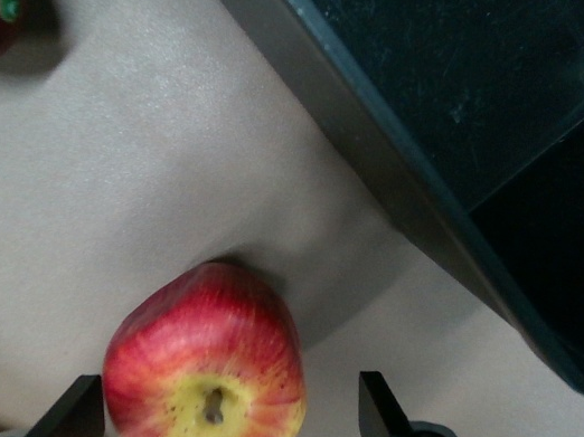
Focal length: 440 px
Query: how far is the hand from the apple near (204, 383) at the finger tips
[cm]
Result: 3.7
